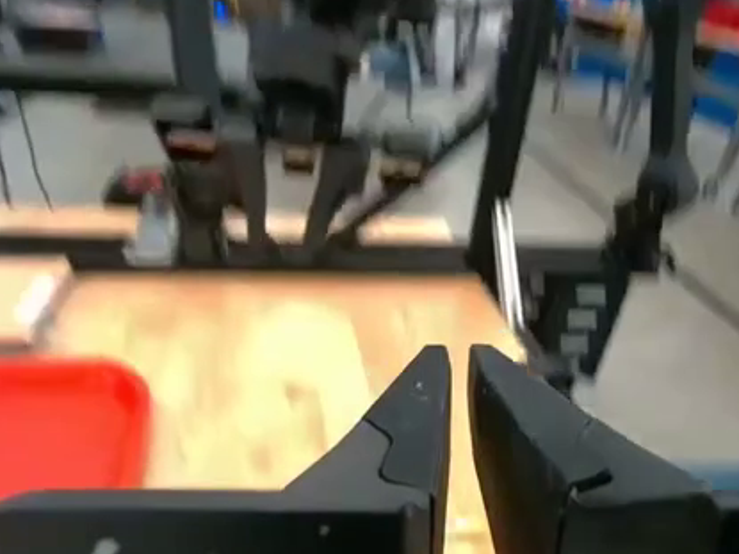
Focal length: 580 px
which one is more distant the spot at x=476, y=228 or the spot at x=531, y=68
the spot at x=476, y=228
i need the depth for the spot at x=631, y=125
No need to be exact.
465 centimeters
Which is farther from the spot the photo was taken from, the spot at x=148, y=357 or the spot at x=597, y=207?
the spot at x=597, y=207
